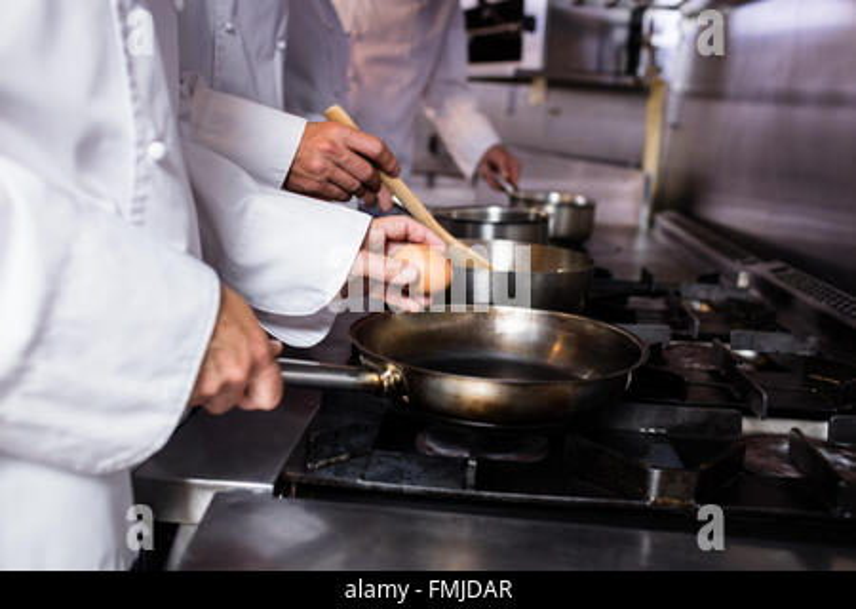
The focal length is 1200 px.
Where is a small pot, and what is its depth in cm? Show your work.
Location: (495, 223)
Opposite edges: (434, 216), (548, 227)
Size in the image = √((548 − 434)² + (227 − 216)²) = 115 px
Actual size ≈ 14.6 cm
Depth = focal length × actual size ÷ size in the image = 1200 × 14.6 ÷ 115 = 152.3 cm
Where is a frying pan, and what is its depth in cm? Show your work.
Location: (486, 364)
Opposite edges: (280, 360), (638, 364)
Size in the image = √((638 − 280)² + (364 − 360)²) = 358 px
Actual size ≈ 31.9 cm
Depth = focal length × actual size ÷ size in the image = 1200 × 31.9 ÷ 358 = 106.9 cm
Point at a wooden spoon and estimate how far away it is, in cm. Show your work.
Location: (417, 204)
Opposite edges: (328, 109), (486, 269)
Size in the image = √((486 − 328)² + (269 − 109)²) = 225 px
Actual size ≈ 25.3 cm
Depth = focal length × actual size ÷ size in the image = 1200 × 25.3 ÷ 225 = 134.9 cm
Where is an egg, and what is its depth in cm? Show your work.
Location: (427, 267)
Opposite edges: (402, 246), (447, 286)
Size in the image = √((447 − 402)² + (286 − 246)²) = 60 px
Actual size ≈ 5.7 cm
Depth = focal length × actual size ÷ size in the image = 1200 × 5.7 ÷ 60 = 114.0 cm
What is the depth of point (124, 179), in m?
0.89
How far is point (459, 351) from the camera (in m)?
1.11
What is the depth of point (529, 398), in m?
0.90
